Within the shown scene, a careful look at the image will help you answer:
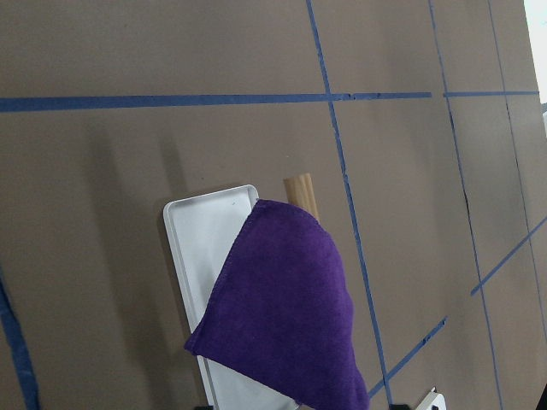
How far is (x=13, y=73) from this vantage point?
279 mm

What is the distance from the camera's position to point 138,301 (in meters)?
0.326

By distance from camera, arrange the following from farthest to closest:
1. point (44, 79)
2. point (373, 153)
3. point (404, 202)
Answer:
point (404, 202) → point (373, 153) → point (44, 79)

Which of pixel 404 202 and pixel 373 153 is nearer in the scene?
pixel 373 153

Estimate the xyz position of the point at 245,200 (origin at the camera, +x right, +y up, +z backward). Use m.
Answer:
(-0.029, 0.007, -0.412)

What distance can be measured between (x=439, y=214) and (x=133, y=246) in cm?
58.4

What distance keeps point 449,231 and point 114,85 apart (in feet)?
2.111

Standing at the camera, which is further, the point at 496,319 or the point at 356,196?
the point at 496,319

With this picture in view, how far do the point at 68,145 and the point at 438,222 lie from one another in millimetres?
624

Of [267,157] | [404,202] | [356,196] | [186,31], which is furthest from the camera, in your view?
[404,202]

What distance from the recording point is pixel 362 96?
59.0cm

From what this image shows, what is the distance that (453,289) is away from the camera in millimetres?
741

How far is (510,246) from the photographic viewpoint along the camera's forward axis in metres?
0.991

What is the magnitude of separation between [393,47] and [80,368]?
645 mm

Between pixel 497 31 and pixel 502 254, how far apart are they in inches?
25.02

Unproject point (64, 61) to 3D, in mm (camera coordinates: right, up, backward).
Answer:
(-160, 112, -304)

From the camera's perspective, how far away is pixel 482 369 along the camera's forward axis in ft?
2.620

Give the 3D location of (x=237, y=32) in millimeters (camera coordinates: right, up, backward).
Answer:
(-40, 189, -430)

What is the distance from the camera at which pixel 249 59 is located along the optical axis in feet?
1.437

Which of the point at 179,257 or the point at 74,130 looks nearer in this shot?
the point at 74,130

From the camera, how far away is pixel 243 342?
1.001 ft

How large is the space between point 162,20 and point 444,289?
2.057 feet

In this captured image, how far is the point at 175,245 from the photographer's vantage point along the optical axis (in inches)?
13.60
